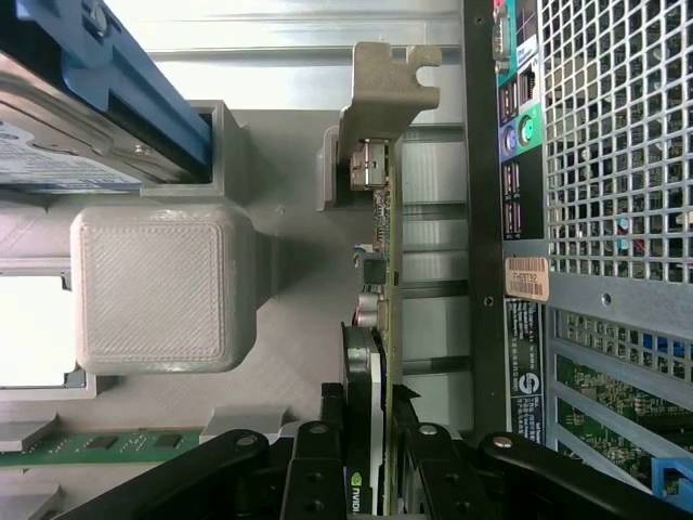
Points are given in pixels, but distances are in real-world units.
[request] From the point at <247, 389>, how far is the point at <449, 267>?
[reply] 12.0cm
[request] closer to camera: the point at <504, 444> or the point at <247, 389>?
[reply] the point at <504, 444>
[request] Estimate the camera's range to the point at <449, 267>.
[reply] 22.1cm
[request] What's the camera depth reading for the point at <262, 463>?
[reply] 9.6cm
